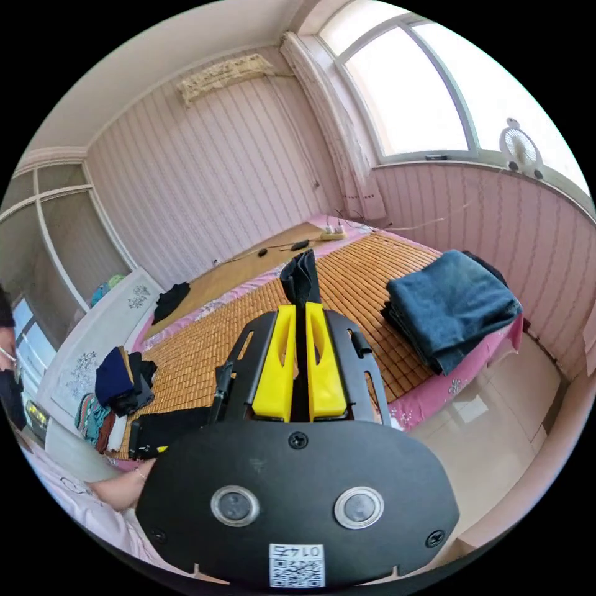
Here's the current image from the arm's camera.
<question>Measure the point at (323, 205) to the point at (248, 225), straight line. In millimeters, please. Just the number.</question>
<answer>927</answer>
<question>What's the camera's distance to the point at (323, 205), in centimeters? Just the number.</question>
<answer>191.7</answer>
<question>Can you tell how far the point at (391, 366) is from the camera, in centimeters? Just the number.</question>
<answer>41.0</answer>
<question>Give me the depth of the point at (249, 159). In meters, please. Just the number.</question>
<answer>1.427</answer>
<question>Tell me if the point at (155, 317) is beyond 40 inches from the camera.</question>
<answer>yes</answer>
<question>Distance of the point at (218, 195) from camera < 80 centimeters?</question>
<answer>no</answer>
